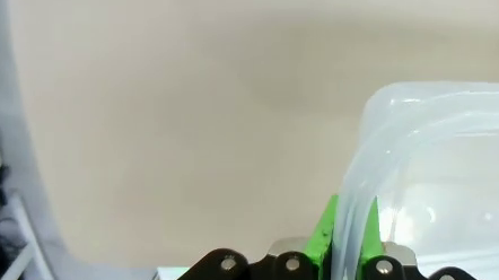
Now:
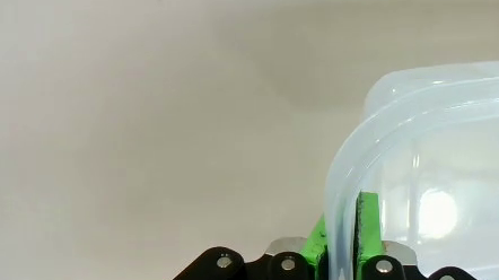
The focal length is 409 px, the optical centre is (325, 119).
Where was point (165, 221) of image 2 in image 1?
[315, 155]
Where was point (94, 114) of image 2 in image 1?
[263, 31]
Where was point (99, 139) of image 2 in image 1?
[263, 59]
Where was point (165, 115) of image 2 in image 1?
[343, 38]
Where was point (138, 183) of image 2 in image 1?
[296, 110]
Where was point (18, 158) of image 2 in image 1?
[149, 78]
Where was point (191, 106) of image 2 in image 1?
[372, 32]
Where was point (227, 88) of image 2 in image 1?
[410, 18]
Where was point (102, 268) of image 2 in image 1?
[222, 212]
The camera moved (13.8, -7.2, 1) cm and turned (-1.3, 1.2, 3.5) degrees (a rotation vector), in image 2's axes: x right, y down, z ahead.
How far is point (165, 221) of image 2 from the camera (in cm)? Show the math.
In image 1: (315, 155)
Lens distortion: too large to triangulate
Depth ≈ 36.5 cm
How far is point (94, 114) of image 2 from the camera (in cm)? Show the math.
In image 1: (263, 31)
Lens distortion: too large to triangulate
Depth ≈ 31.8 cm
